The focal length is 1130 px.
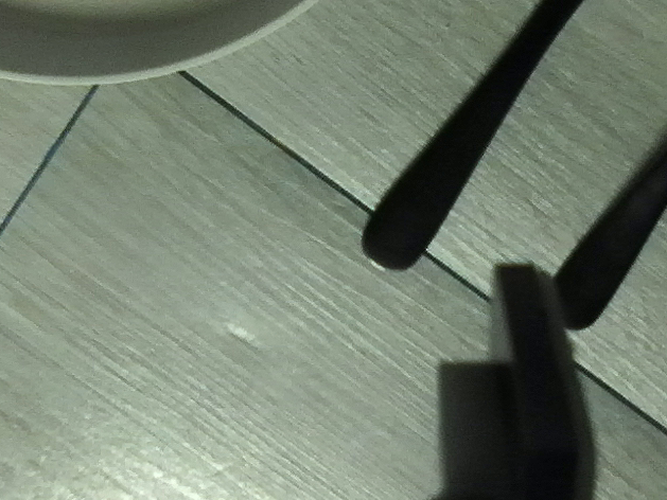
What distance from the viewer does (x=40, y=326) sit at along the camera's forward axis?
403 mm

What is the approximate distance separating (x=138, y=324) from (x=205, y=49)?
0.344 feet

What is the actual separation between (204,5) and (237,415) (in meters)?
0.142

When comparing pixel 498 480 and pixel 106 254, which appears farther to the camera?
pixel 106 254

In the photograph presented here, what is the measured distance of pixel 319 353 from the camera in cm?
39.6

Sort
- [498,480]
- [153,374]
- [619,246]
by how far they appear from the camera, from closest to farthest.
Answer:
[498,480], [619,246], [153,374]

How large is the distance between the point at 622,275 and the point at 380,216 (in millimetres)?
83

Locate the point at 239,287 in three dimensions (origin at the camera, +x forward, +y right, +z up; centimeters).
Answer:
(39.2, -3.2, -1.3)

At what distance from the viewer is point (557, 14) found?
0.354 metres

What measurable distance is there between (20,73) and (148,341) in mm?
102

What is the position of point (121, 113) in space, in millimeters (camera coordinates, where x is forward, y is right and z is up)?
(378, -68, 44)

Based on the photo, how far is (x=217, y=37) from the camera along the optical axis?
348 mm

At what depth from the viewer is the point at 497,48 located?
1.180 ft

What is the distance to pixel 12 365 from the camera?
0.409m

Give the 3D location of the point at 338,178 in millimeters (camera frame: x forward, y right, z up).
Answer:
(377, 2, 23)

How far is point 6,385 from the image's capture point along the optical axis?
1.348ft

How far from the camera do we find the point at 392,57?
1.194 feet

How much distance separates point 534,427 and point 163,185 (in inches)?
11.14

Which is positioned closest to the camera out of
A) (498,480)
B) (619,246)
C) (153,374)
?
(498,480)

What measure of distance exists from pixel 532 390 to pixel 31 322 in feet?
1.017

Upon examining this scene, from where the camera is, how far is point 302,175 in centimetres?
37.8

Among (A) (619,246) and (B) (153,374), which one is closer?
(A) (619,246)

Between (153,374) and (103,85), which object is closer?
(103,85)
